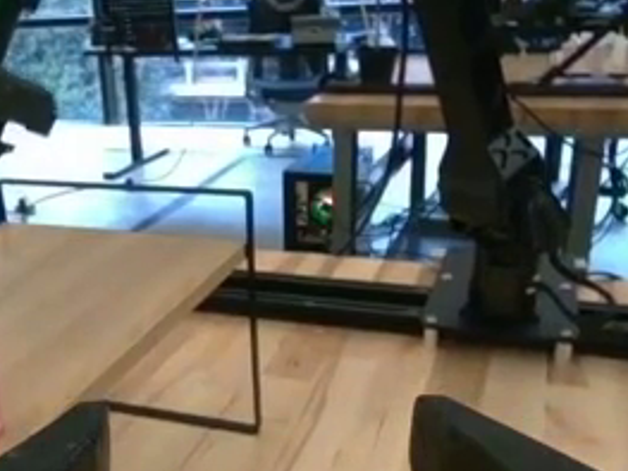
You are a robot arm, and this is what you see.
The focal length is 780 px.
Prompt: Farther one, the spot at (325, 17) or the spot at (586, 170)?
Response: spot at (325, 17)

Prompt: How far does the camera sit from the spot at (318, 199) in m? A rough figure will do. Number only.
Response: 2.7

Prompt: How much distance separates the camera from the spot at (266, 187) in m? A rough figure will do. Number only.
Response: 3.7

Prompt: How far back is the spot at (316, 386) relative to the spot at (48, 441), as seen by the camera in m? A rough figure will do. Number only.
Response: 0.5

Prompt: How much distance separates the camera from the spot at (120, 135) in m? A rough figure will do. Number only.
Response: 4.8

